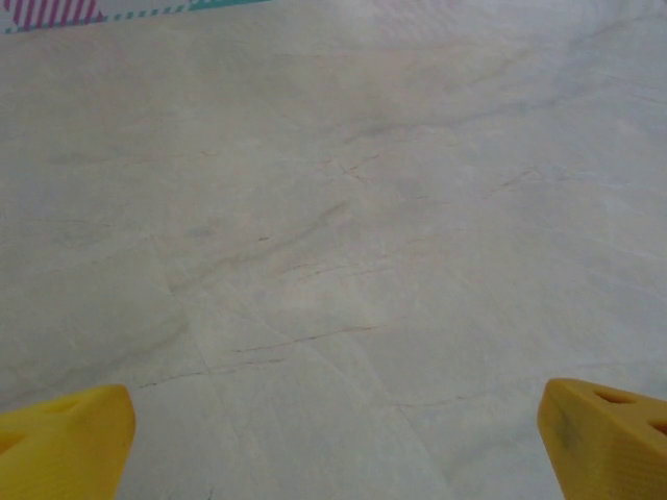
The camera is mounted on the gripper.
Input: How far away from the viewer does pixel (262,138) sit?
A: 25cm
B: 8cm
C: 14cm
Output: A
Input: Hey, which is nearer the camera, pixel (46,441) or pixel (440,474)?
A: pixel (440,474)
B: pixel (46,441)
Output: B
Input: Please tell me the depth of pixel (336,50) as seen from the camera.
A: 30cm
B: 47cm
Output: A
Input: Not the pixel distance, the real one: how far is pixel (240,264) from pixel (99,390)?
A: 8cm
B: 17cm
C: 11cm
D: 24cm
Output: C
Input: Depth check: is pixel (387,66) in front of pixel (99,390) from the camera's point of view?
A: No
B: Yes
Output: A
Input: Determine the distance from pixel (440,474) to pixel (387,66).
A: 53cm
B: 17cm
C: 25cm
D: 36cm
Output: C
